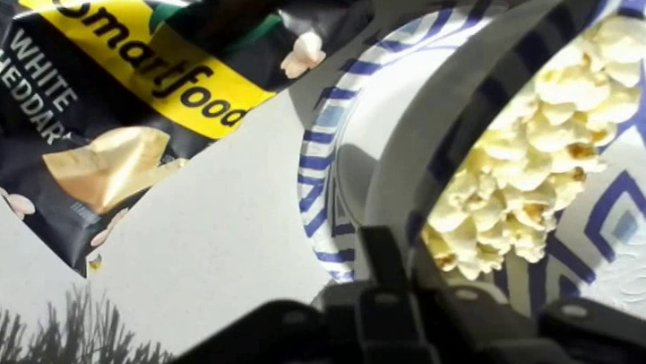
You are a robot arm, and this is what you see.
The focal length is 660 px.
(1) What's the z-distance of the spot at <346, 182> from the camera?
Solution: 31.8 cm
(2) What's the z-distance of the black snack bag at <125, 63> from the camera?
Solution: 23.3 cm
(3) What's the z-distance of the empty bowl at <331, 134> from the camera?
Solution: 28.0 cm
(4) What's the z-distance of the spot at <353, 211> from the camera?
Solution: 32.0 cm
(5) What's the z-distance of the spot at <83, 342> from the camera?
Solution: 32.0 cm
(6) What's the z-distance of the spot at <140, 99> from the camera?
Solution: 23.6 cm
